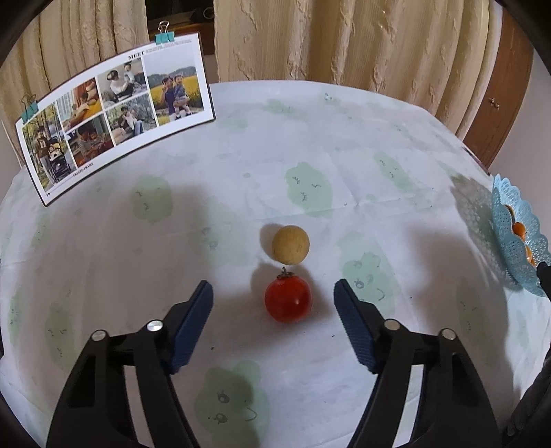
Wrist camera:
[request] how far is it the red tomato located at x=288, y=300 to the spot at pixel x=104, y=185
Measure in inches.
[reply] about 9.4 inches
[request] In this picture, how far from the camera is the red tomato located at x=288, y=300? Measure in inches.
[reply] about 4.4 inches
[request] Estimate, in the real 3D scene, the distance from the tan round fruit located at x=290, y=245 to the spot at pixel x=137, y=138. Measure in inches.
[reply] about 9.6 inches
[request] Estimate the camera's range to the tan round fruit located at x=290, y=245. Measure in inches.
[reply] about 5.3 inches
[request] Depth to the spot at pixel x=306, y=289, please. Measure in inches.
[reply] about 4.6 inches
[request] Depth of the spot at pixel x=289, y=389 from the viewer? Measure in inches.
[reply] about 3.9 inches
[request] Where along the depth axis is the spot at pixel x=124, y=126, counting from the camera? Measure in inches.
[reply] about 7.9 inches
